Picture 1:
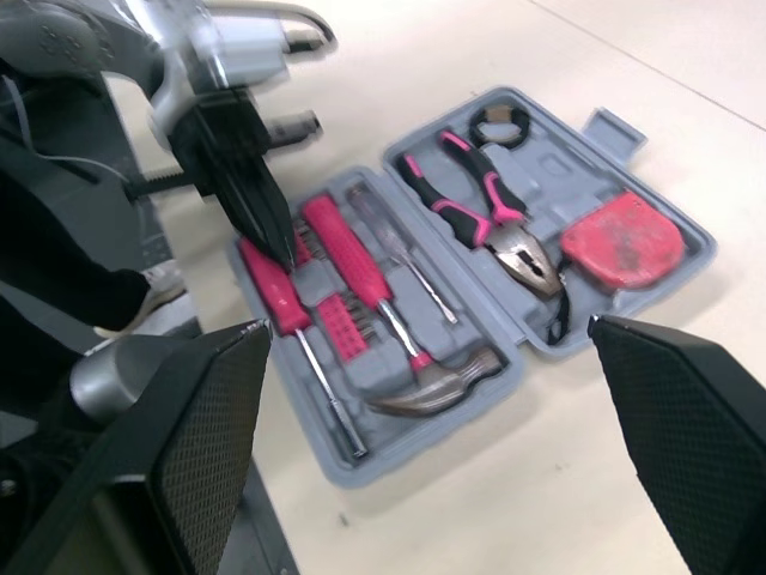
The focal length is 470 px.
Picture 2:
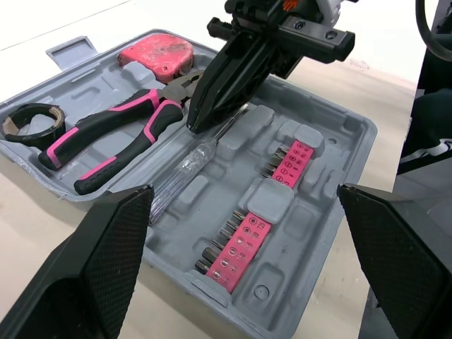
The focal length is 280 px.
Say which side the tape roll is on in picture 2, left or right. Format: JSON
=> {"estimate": "left"}
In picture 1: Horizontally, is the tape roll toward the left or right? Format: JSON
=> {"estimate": "right"}
